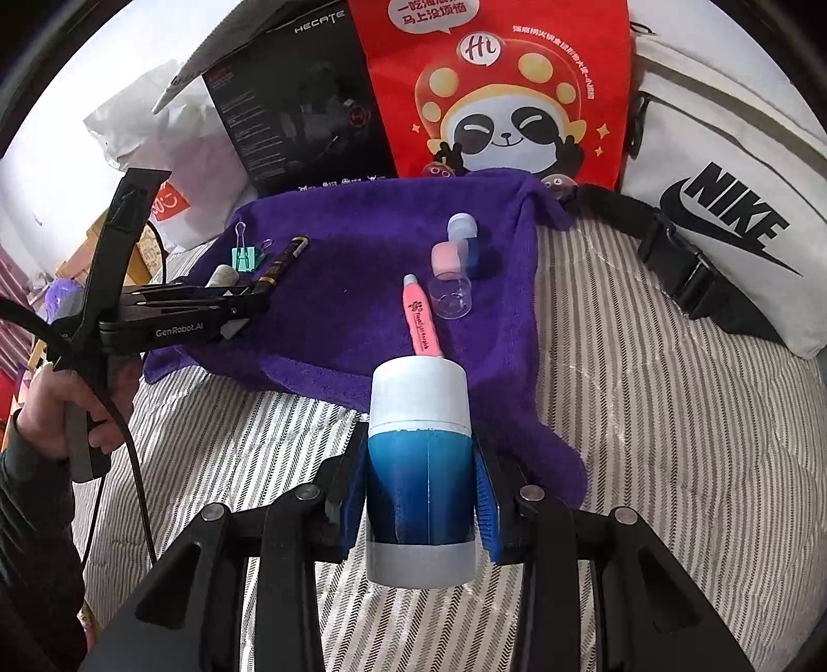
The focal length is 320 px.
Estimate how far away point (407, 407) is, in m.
0.098
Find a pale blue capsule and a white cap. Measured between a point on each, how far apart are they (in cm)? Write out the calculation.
Pale blue capsule: at (462, 233), depth ≈ 22.8 cm
White cap: at (419, 395), depth ≈ 9.9 cm
Gap in the image plane ≈ 10.8 cm
Depth gap = 22.8 - 9.9 = 12.9 cm
Straight-line distance = √(gap in the image plane² + depth gap²) = √(10.8² + 12.9²) = 16.8 cm
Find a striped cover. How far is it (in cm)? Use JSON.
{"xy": [646, 414], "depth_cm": 14.9}
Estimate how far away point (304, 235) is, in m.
0.289
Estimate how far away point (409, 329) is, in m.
0.198
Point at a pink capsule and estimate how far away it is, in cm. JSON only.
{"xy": [445, 261], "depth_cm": 21.5}
